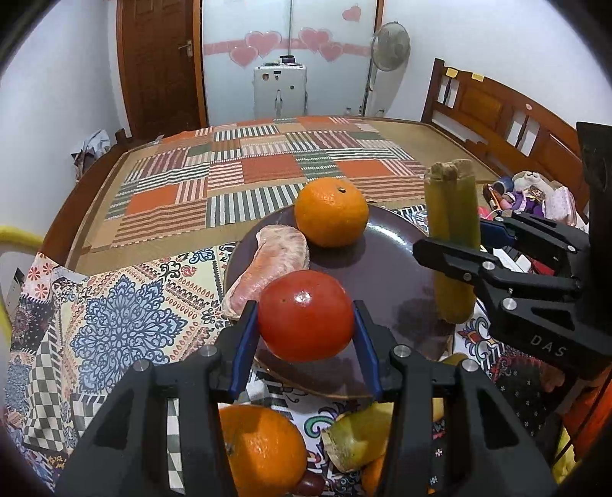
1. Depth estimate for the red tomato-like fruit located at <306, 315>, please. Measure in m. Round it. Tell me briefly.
0.09 meters.
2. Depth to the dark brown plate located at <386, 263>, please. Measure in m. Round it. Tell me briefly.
About 0.21 meters.
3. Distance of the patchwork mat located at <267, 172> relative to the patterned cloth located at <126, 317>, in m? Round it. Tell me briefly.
approx 0.60 meters
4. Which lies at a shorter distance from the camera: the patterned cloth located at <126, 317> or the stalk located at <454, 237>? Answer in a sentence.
The stalk is nearer the lens.
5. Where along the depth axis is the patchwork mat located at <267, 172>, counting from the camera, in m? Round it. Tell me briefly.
Approximately 0.69 meters.
